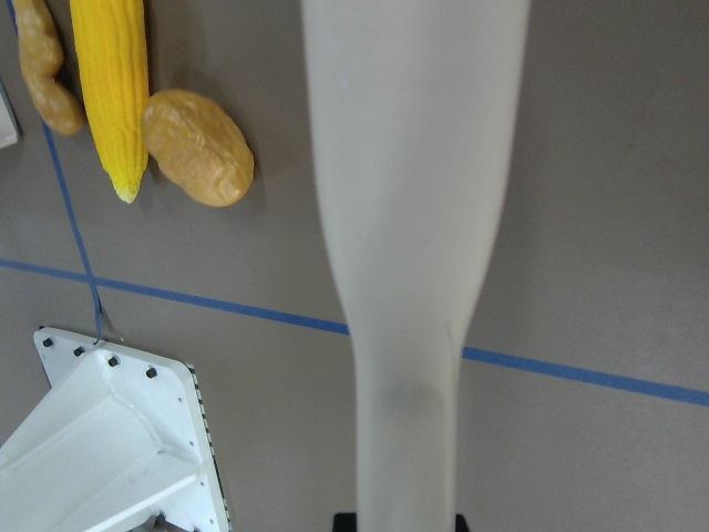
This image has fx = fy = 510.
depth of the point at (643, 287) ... 30.3 centimetres.
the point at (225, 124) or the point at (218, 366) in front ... The point at (225, 124).
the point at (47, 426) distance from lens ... 54.0 centimetres.
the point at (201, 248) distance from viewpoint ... 46.5 centimetres.
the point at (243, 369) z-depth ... 50.3 centimetres.
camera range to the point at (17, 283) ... 64.4 centimetres.
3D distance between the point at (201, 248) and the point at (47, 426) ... 27.3 centimetres.
